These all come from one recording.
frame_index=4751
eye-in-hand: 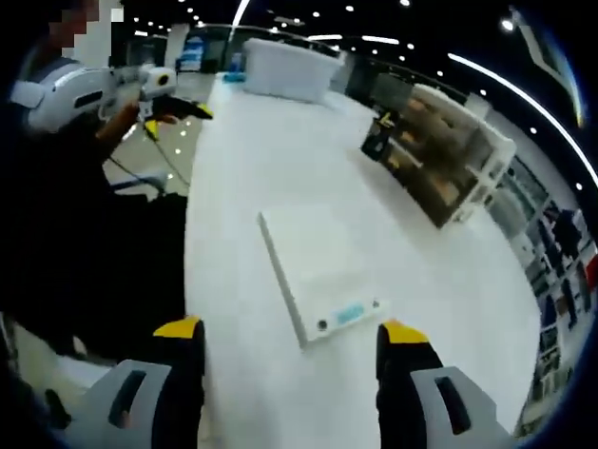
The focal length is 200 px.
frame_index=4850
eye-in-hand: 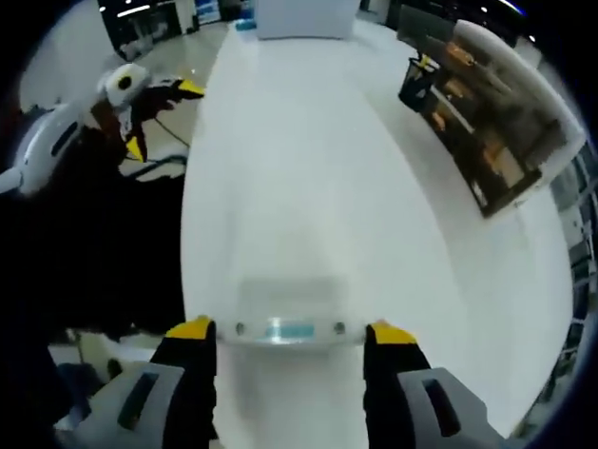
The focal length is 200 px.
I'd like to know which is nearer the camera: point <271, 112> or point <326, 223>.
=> point <326, 223>
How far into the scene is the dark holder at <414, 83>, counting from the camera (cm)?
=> 27.5
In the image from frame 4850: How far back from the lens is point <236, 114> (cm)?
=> 28.0
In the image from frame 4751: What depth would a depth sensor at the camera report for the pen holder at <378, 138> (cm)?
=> 44.9
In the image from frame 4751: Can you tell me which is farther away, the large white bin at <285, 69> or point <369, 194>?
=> large white bin at <285, 69>
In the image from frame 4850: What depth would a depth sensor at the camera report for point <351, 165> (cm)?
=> 23.6
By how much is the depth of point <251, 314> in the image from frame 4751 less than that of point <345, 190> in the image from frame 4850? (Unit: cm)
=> 7.1
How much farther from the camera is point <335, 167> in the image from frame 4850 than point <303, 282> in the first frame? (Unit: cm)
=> 6.6
